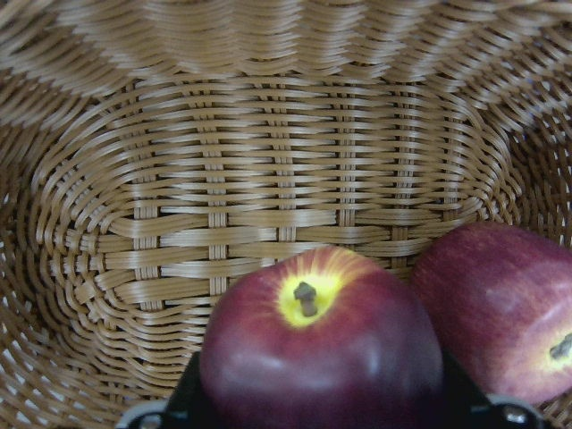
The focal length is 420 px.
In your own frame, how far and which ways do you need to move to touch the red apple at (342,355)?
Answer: right: 0.3 cm; up: 2.4 cm; back: 4.4 cm
